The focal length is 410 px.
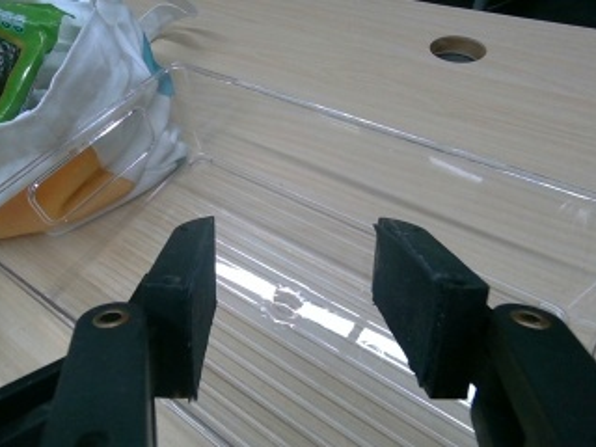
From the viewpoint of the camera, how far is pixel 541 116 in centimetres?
32.3

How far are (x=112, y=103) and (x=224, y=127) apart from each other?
0.366 ft

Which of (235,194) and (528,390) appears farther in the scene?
(235,194)

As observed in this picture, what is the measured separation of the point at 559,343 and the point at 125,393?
0.064 metres

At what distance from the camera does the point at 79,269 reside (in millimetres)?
244

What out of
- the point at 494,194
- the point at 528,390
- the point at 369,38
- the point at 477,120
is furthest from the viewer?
the point at 369,38

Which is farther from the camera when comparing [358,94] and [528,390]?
[358,94]

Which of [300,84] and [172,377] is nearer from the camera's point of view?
[172,377]

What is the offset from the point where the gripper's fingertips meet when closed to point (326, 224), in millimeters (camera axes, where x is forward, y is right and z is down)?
(149, 19, -6)

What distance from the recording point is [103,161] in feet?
0.805

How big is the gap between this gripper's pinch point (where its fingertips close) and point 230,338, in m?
0.122

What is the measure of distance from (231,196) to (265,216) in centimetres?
3.1

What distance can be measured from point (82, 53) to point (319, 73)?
0.217 m

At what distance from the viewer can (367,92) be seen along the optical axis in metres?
0.351

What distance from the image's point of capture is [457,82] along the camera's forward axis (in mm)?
355

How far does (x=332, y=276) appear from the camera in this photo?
23.9 centimetres

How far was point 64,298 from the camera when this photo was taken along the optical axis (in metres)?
0.232

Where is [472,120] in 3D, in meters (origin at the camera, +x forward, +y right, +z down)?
(0.324, 0.133, -0.080)

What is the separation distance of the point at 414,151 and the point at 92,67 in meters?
0.219

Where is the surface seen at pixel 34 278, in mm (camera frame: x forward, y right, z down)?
(240, -166, 35)

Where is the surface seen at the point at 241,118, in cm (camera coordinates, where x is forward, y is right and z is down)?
(33.4, -4.8, -8.8)

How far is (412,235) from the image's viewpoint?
3.68 inches

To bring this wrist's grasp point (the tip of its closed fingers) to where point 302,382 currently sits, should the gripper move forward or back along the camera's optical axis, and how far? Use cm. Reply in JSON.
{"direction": "forward", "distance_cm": 8.8}

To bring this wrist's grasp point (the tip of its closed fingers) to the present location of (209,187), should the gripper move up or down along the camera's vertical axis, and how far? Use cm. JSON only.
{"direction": "up", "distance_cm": 3.2}

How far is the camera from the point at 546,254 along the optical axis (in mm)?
246

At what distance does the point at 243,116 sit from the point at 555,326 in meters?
0.300

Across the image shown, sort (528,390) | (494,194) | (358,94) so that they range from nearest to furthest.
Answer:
(528,390), (494,194), (358,94)
